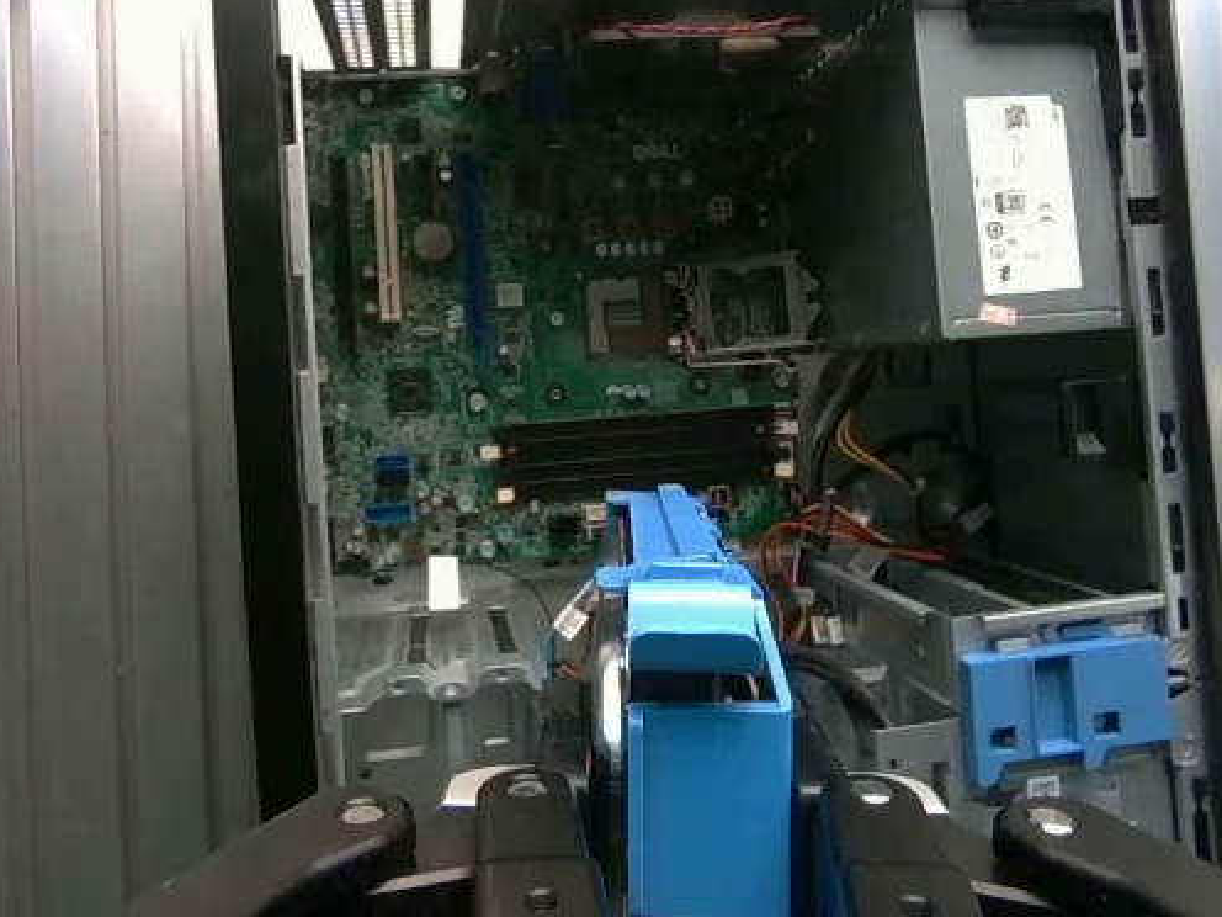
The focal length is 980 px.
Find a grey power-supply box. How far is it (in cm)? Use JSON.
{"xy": [1016, 178], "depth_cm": 38.0}
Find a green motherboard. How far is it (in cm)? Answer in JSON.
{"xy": [548, 301], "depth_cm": 49.0}
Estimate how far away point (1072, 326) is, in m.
0.381
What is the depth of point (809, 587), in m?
0.476
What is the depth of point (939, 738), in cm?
36.0
